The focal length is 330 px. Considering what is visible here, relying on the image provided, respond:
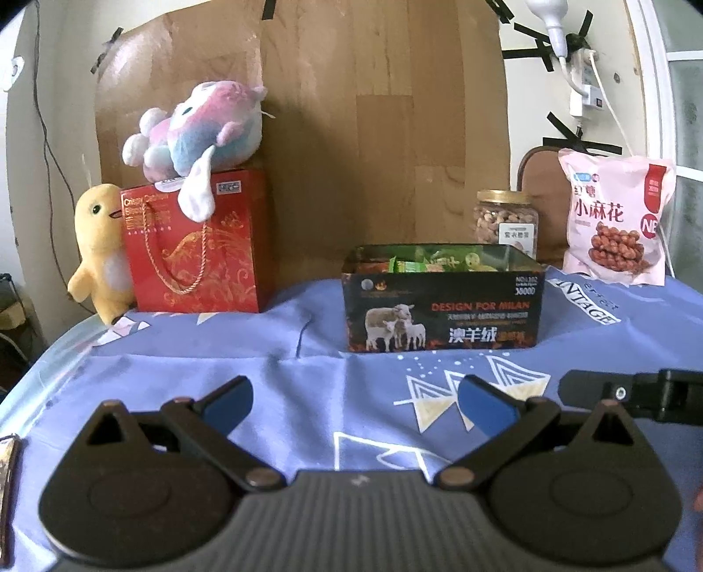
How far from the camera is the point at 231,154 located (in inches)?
14.17

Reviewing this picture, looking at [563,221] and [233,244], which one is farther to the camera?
[563,221]

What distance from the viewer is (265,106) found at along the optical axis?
17.10 inches

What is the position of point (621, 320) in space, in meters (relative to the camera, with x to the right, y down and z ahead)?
(0.343, 0.025, 0.326)

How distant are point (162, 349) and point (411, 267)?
31.3 centimetres

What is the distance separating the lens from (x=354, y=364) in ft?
0.990

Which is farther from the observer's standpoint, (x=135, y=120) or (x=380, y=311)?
(x=135, y=120)

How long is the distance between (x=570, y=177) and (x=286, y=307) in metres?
0.524

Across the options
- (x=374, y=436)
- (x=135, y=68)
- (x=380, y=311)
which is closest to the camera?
(x=374, y=436)

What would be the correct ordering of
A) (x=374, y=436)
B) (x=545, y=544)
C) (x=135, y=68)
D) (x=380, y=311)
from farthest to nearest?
(x=135, y=68) > (x=380, y=311) > (x=374, y=436) > (x=545, y=544)

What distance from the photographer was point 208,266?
40.4cm

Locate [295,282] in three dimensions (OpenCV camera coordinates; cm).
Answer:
(-10.8, -3.3, 54.3)

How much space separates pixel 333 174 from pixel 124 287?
37.6 cm

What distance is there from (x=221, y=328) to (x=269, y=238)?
16.7 cm

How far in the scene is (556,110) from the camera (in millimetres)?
449

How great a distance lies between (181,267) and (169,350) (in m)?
0.126

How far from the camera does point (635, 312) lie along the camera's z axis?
338 mm

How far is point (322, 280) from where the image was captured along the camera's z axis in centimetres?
50.8

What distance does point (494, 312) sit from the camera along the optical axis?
0.979ft

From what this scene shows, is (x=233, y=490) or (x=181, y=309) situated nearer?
(x=233, y=490)

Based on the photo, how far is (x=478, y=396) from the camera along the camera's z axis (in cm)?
11.6

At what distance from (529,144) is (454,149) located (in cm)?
15.2

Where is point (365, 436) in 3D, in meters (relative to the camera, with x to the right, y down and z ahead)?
(0.004, 0.097, 0.221)
